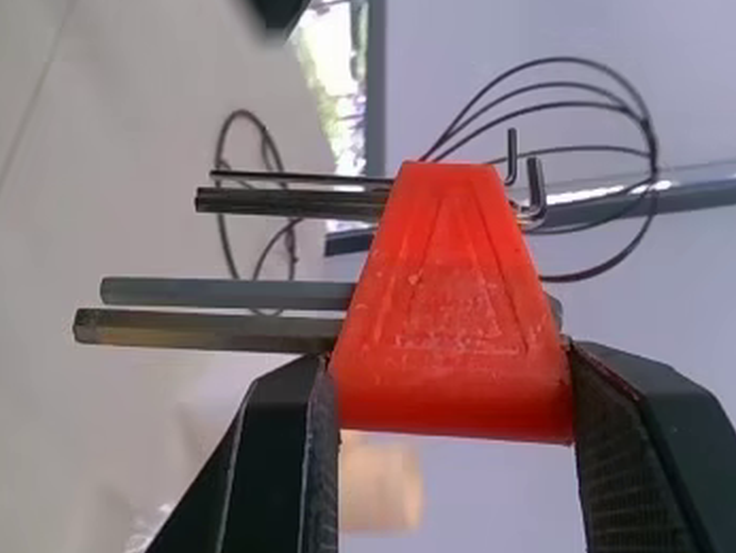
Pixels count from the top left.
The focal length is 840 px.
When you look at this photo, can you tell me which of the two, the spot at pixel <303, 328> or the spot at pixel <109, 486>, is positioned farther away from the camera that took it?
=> spot at pixel <109, 486>
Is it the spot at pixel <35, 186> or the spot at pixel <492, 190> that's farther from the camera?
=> spot at pixel <35, 186>
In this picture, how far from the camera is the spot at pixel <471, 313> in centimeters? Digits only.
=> 10.5
